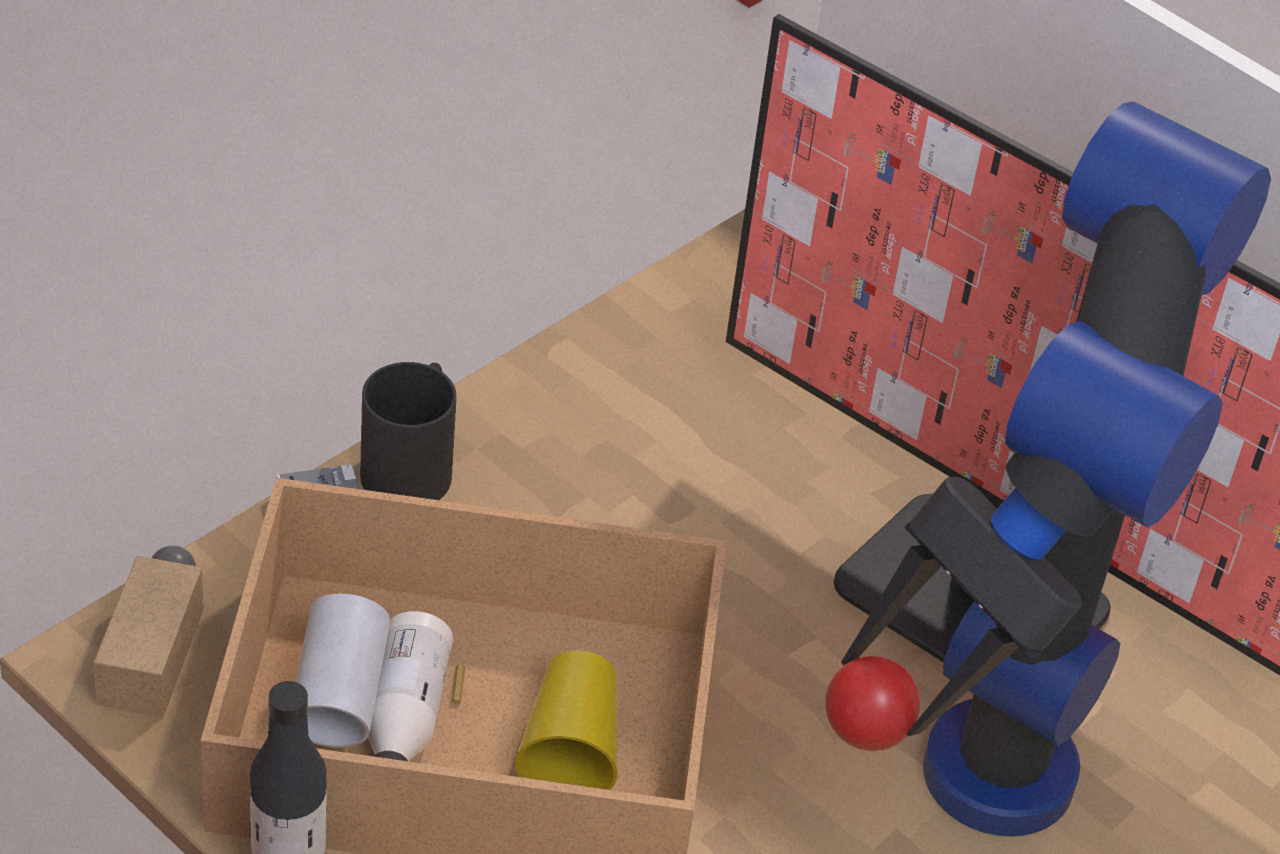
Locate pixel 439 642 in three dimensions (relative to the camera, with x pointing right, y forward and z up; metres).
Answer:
(-0.174, 2.441, -0.187)

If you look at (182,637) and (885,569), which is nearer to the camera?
(182,637)

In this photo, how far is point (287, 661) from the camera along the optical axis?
8.127 ft

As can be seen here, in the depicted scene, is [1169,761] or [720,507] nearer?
[1169,761]

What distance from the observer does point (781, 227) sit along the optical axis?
2501 mm

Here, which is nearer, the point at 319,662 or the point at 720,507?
the point at 319,662

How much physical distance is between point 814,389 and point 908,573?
2.015ft

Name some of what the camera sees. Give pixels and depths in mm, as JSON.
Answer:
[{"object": "monitor", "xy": [950, 316], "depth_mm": 2423}, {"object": "bottle", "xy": [410, 685], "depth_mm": 2393}]

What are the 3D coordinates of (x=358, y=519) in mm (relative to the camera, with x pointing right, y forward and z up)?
(-249, 2486, -82)

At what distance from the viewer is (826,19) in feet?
9.47

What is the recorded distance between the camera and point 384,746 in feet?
7.76

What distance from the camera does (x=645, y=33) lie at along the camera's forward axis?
14.799 ft

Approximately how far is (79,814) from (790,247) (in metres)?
1.30

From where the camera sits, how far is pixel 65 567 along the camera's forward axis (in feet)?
11.80

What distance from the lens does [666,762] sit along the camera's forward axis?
243.3 cm

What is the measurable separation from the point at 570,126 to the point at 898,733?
243.8 centimetres

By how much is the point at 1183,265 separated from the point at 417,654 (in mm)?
801

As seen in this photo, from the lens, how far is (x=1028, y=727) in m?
2.35
